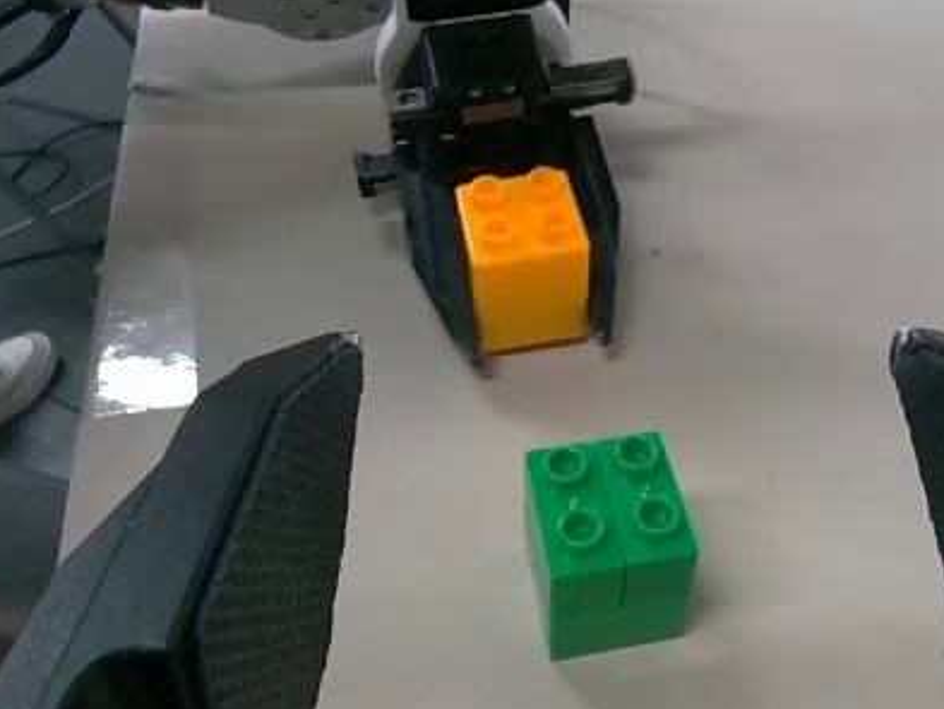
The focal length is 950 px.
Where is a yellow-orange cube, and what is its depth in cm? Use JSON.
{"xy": [527, 234], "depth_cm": 25.3}
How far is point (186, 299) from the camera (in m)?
0.289
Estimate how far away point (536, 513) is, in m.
0.195
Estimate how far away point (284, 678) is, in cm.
7.3
